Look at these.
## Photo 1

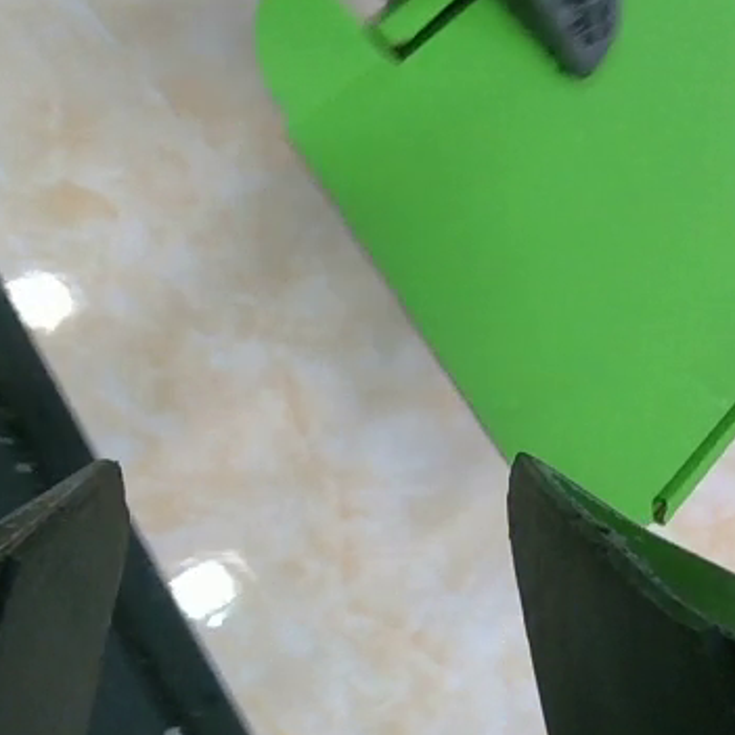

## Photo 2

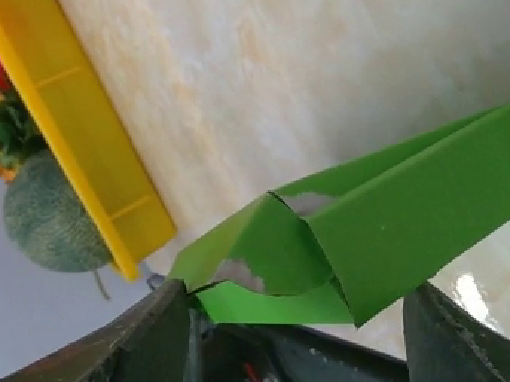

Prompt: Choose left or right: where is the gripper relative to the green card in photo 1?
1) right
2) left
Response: 2

